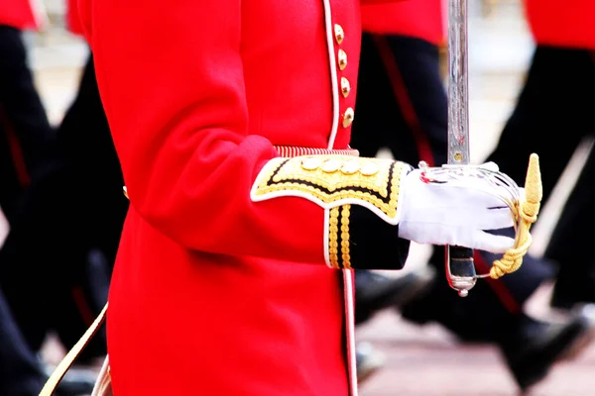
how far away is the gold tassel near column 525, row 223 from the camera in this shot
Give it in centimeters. Around 191.1 cm.
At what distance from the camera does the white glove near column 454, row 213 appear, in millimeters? Somewhere near 1918 mm.
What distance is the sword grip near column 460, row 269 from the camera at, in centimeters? Maybe 194.5 cm.
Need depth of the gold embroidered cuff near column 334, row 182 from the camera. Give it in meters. Close to 1.971 m.
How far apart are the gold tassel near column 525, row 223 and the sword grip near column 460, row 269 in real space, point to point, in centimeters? Around 8.2 cm.
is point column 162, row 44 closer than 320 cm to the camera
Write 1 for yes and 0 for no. 1
